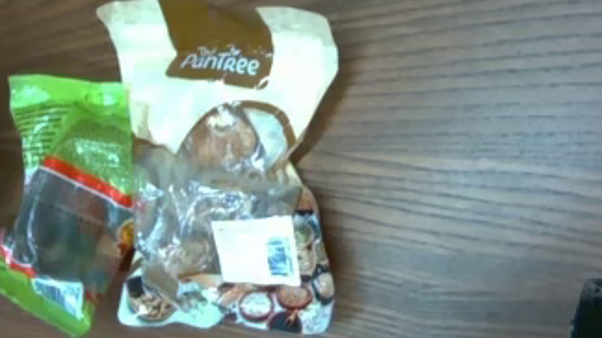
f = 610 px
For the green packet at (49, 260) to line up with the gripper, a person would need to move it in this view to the right.
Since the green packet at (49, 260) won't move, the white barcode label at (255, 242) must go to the left in the image to meet it.
